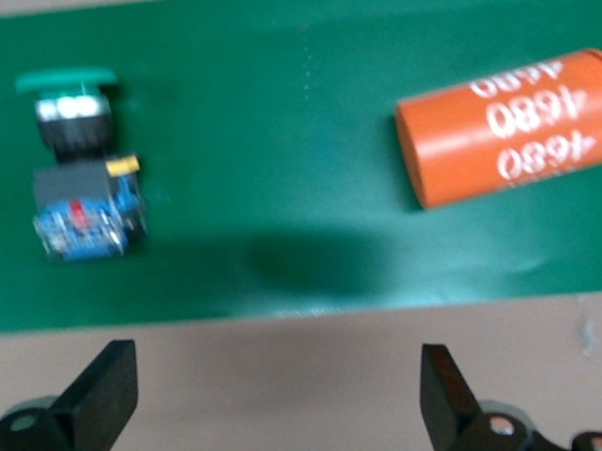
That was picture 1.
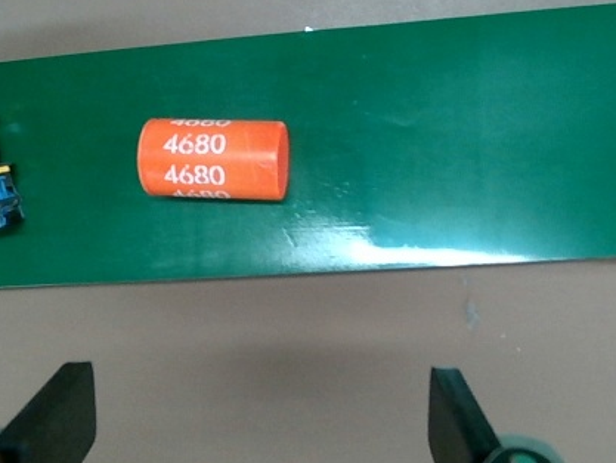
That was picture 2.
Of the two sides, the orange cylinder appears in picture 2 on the left.
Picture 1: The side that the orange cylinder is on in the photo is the right.
